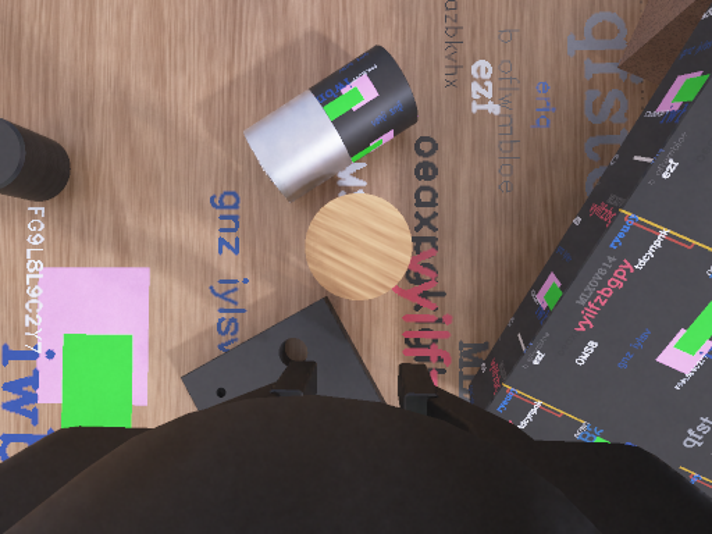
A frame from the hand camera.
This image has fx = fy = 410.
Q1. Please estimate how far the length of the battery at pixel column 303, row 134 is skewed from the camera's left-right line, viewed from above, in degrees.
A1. approx. 32 degrees

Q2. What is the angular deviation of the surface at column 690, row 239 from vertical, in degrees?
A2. approx. 68 degrees

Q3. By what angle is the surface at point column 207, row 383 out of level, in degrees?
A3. approx. 0 degrees

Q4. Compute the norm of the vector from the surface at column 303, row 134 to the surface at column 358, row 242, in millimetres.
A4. approx. 44 mm

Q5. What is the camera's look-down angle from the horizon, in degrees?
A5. approx. 87 degrees

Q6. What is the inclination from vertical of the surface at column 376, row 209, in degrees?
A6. approx. 90 degrees

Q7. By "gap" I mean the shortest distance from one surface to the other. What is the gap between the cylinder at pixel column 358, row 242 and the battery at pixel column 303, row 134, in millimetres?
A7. approx. 12 mm

